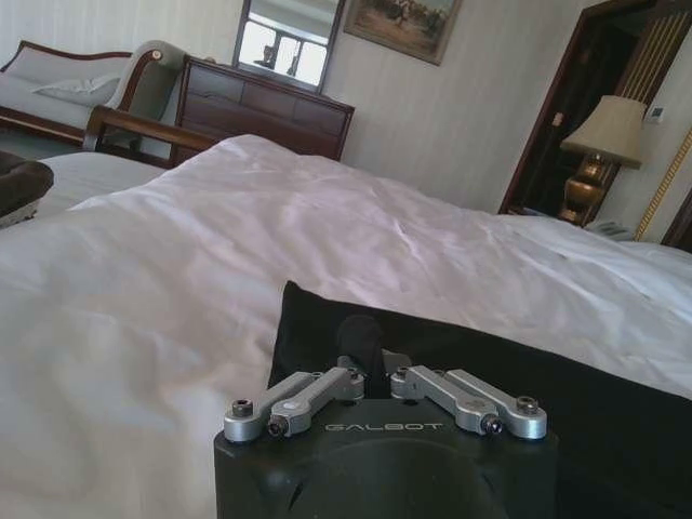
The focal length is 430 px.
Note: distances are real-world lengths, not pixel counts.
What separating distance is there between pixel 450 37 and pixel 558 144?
1.215 metres

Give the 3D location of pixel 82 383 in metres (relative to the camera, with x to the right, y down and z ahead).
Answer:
(-0.138, 0.061, 0.220)

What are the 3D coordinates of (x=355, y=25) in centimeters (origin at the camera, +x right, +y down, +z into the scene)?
(5.0, -179.0, 316.6)

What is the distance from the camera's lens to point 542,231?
1440mm

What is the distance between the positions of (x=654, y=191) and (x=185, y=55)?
2.871 m

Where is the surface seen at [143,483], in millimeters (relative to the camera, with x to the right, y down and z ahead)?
(-90, 96, 186)

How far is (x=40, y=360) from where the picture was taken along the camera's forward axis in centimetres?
21.9

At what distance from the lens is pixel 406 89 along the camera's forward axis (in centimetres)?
336.9

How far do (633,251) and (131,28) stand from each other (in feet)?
11.111

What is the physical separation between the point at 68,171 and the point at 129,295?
108.6 cm

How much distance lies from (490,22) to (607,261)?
112.92 inches

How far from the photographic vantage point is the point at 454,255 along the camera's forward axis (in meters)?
0.771

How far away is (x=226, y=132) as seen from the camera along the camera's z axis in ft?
9.460

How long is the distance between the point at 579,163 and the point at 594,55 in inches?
31.80

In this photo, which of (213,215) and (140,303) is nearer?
(140,303)

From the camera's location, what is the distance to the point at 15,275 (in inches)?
10.49

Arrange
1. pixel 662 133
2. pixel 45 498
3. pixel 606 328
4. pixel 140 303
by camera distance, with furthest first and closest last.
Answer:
pixel 662 133 → pixel 606 328 → pixel 140 303 → pixel 45 498

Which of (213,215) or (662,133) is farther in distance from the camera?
(662,133)

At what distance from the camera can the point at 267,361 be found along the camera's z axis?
0.320 meters

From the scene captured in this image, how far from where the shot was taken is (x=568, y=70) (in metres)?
3.299

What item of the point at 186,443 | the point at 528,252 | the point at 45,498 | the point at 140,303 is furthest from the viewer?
the point at 528,252

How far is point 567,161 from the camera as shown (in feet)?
11.368

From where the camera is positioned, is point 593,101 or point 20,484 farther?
point 593,101
